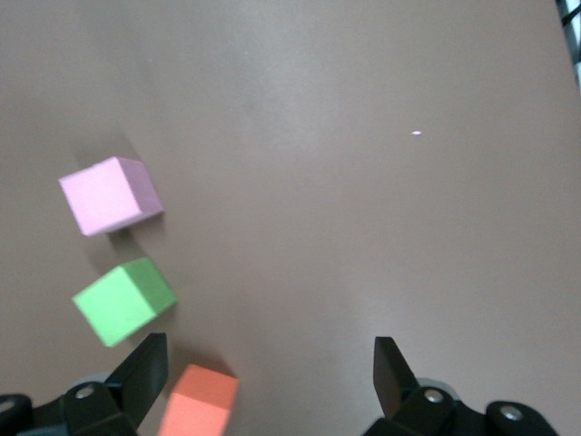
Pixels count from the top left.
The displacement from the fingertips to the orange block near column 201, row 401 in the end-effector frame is 8.4cm left, 13.7cm down and 18.0cm forward.
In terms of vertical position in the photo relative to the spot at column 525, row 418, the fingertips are further up.
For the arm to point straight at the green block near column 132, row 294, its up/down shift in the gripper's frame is 2.6cm down.
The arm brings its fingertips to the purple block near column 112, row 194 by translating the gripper 16.6cm left, 7.3cm up and 18.1cm forward.
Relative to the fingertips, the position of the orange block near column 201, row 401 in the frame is lower.
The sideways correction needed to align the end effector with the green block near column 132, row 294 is 15.0cm left.
